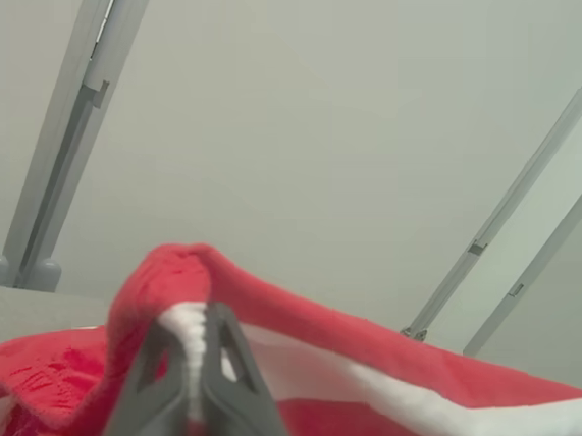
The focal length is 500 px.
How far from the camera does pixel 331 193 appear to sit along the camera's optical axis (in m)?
0.942

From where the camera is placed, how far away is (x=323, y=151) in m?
0.887

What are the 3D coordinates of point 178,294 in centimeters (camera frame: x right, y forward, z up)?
(-2.1, 9.4, -1.5)

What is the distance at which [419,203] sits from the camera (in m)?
1.103

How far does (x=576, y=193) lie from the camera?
1202mm

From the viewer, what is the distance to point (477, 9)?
3.099 ft

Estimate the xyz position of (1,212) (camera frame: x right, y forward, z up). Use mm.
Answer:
(-365, 590, 10)

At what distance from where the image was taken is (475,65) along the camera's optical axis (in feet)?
3.310

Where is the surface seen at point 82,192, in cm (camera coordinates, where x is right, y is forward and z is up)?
(-28.3, 65.8, 3.7)

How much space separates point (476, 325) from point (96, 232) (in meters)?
0.977

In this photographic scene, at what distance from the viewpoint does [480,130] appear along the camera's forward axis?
1109 mm

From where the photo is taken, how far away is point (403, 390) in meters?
0.160

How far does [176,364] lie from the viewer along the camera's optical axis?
0.269ft

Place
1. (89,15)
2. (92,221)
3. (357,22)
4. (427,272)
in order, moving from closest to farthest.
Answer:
(89,15) → (92,221) → (357,22) → (427,272)

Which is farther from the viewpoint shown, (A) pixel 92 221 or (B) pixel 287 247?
(B) pixel 287 247

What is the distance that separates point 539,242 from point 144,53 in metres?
0.986

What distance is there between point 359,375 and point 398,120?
33.55 inches

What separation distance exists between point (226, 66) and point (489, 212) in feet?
2.645

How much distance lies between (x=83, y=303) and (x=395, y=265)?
0.880 meters

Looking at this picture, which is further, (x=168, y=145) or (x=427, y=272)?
(x=427, y=272)

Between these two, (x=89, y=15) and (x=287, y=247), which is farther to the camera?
(x=287, y=247)

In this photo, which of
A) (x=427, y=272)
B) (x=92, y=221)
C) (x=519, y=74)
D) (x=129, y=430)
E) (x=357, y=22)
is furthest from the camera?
(x=427, y=272)

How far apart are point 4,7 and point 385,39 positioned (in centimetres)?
56.8
